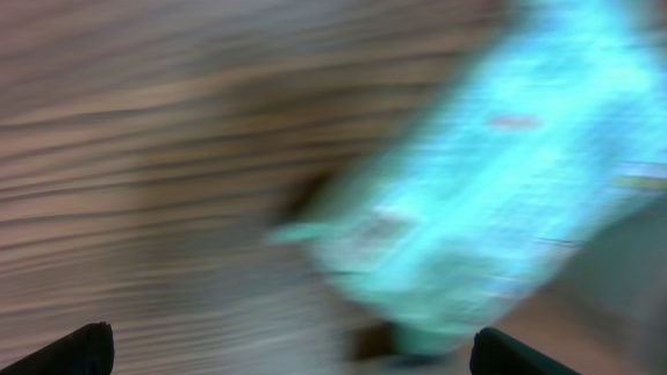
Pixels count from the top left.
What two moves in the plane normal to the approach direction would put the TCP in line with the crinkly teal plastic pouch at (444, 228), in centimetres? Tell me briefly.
6.0 centimeters right and 0.2 centimeters up, then it's aligned.
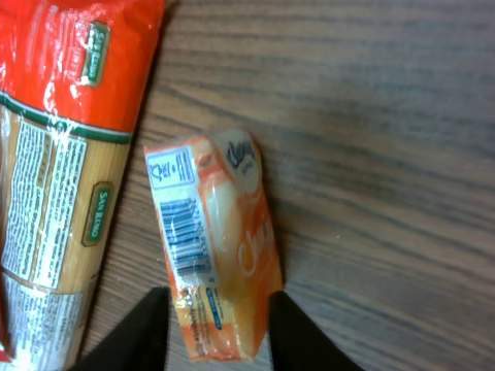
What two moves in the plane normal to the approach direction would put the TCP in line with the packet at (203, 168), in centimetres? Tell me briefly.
0.5 centimeters left and 3.4 centimeters up, then it's aligned.
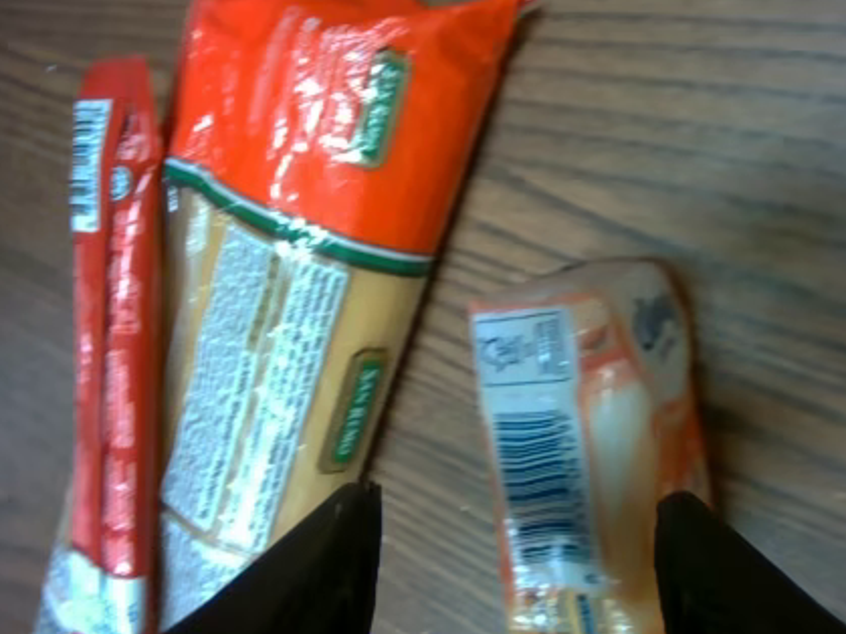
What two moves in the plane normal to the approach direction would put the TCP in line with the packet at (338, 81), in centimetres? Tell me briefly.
3.8 centimeters left and 5.3 centimeters up, then it's aligned.
